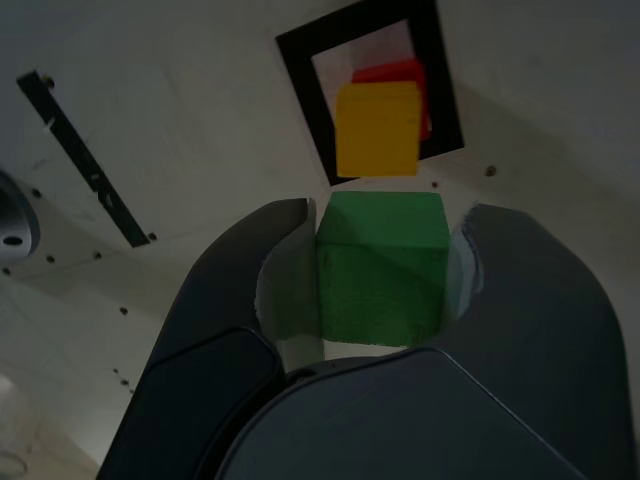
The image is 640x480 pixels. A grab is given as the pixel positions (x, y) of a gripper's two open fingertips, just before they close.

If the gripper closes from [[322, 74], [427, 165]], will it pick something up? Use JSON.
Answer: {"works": true}

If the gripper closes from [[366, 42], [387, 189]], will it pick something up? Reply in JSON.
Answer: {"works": true}

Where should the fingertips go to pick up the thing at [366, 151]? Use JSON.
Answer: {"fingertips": [[320, 124], [434, 120]]}

